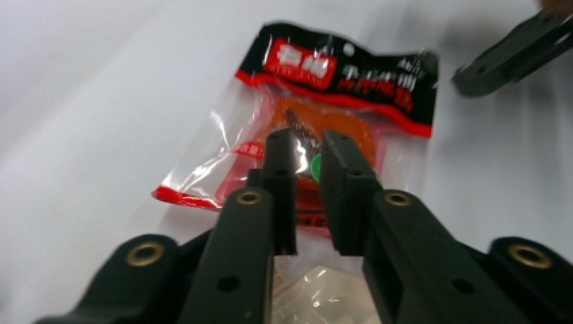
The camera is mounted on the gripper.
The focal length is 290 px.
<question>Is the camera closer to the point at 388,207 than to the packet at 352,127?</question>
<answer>Yep</answer>
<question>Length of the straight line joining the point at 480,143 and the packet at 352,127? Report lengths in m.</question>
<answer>I get 0.088 meters.</answer>
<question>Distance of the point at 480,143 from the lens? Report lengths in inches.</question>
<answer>Somewhere near 7.1 inches.</answer>
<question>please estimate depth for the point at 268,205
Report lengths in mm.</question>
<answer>Looks like 69 millimeters.</answer>
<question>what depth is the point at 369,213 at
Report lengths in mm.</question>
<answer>Approximately 79 millimeters.</answer>
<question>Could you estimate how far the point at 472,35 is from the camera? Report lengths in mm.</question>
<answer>Roughly 229 millimeters from the viewpoint.</answer>
